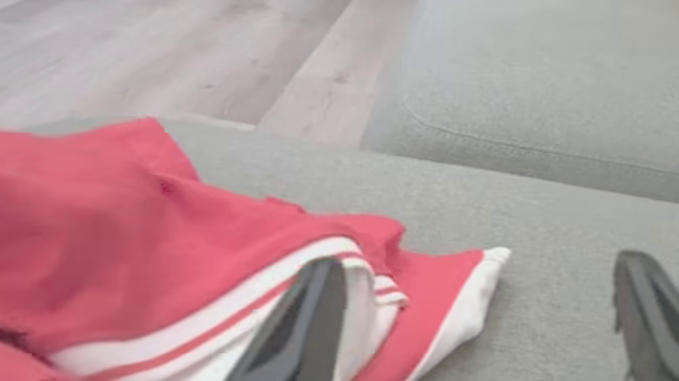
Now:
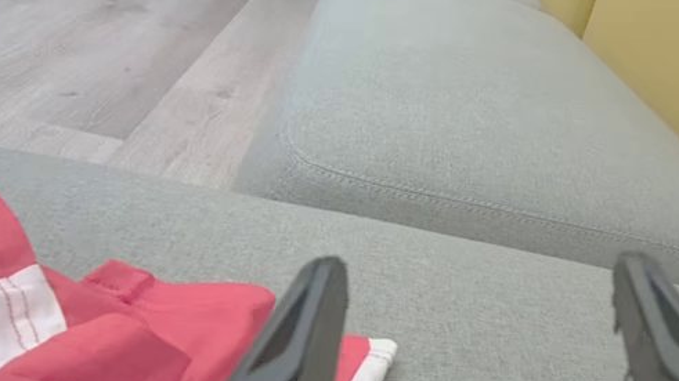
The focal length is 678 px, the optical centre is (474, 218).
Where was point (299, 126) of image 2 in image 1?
[415, 92]
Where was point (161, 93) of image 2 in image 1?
[284, 81]
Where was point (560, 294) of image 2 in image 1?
[668, 229]
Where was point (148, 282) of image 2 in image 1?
[299, 213]
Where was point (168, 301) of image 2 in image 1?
[316, 228]
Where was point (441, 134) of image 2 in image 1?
[548, 93]
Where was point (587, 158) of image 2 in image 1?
out of view
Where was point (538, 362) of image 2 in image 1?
hidden
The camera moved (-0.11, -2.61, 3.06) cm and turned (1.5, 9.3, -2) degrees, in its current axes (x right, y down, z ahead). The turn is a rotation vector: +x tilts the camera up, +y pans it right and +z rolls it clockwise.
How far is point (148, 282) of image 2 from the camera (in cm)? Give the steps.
In image 1: (299, 213)
Lens distortion: small
With the camera's turn undone = (299, 213) rotated by (-1.5, -9.3, 2) degrees = (175, 223)
Parallax in y = 223 - 282 = -59 px
Pixels from centre = 223 - 218 = 5 px
Depth = (focal length × move down - pixels from centre × move ahead) / parallax = (678 × (-2.61) - 5 × 3.06) / (-59) = (-1769.58 - 15.3) / (-59) = -1784.88 / (-59) = 30.3 cm
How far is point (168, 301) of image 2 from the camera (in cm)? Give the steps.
In image 1: (316, 228)
Lens distortion: small
With the camera's turn undone = (316, 228) rotated by (-1.5, -9.3, 2) degrees = (194, 239)
Parallax in y = 239 - 301 = -62 px
Pixels from centre = 239 - 218 = 21 px
Depth = (focal length × move down - pixels from centre × move ahead) / parallax = (678 × (-2.61) - 21 × 3.06) / (-62) = (-1769.58 - 64.26) / (-62) = -1833.84 / (-62) = 29.6 cm
